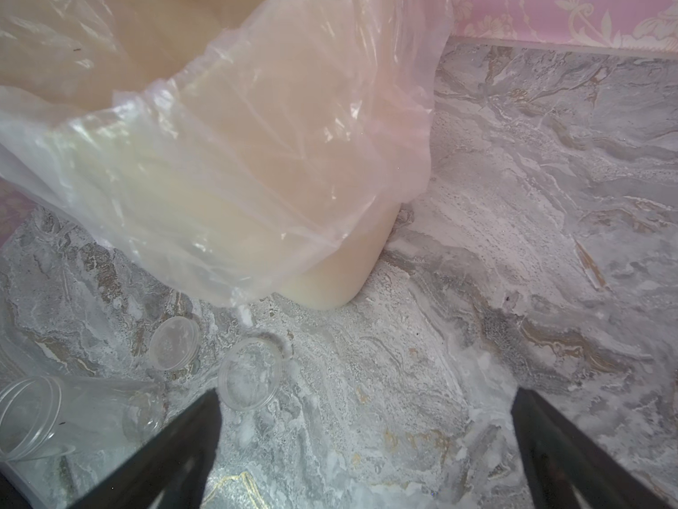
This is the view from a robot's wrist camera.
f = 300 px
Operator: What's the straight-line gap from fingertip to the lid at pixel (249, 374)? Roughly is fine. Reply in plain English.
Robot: Measured from the fingertips, the lid at pixel (249, 374) is 27 cm away.
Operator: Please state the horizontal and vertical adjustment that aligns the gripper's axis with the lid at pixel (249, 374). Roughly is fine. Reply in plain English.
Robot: The alignment correction needed for the lid at pixel (249, 374) in gripper coordinates is 12 cm to the left and 17 cm down.
